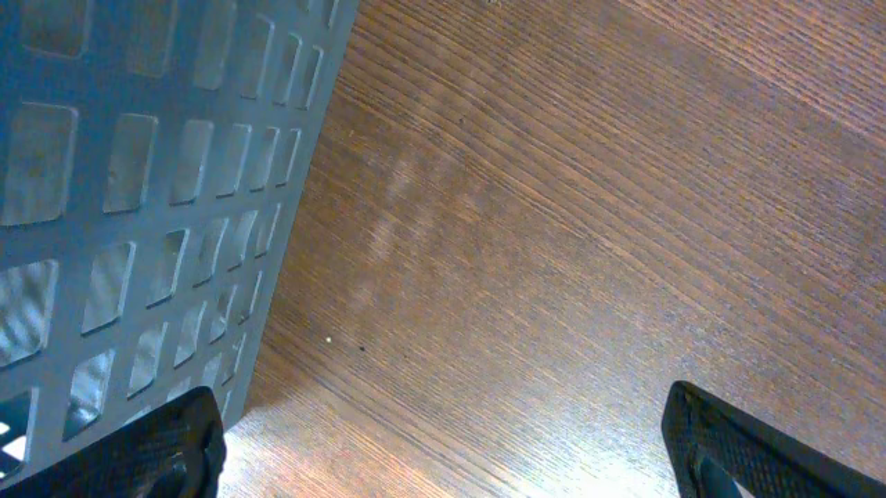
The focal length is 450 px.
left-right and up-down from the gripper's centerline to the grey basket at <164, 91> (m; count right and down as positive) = -0.071, -0.058
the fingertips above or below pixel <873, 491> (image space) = above
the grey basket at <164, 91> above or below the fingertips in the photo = above
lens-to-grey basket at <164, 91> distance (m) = 0.114
